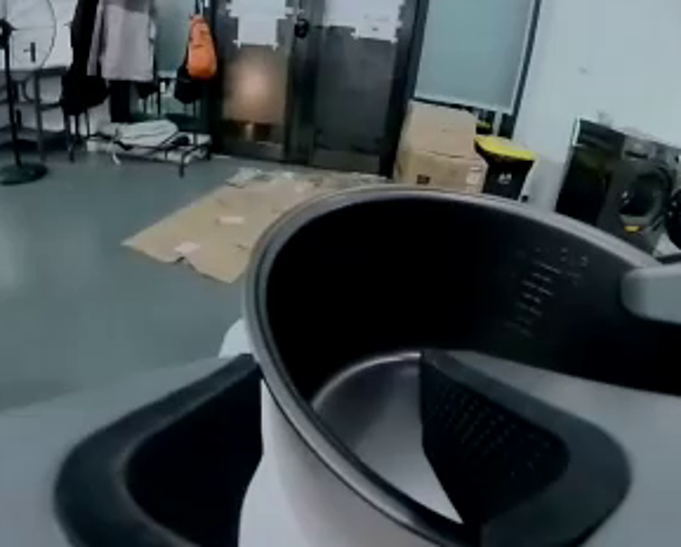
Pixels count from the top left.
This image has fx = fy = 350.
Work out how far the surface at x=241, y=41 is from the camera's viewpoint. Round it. 2.3 meters.
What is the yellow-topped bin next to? The yellow-topped bin is next to the cardboard boxes.
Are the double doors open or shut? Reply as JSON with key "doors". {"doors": "shut"}
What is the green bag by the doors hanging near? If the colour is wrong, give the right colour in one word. Orange
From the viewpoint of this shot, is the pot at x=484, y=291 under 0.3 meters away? Yes.
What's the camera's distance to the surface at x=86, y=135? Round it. 2.4 meters.
